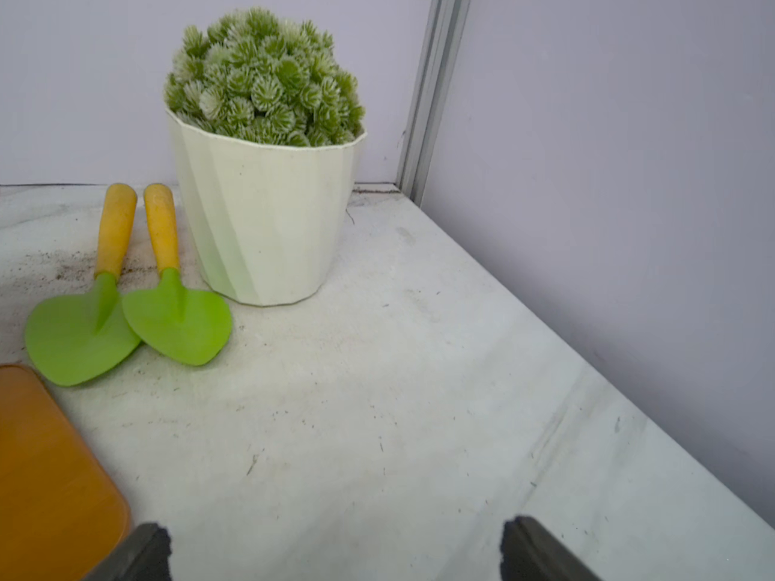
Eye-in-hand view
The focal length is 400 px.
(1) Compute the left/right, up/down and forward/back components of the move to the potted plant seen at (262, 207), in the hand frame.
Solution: left by 4.6 centimetres, then up by 2.9 centimetres, then forward by 19.1 centimetres
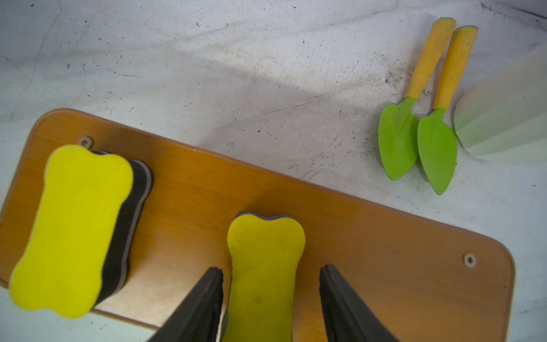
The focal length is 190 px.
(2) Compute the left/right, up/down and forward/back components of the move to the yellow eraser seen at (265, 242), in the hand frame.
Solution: left by 0.3 centimetres, then up by 1.7 centimetres, then forward by 0.4 centimetres
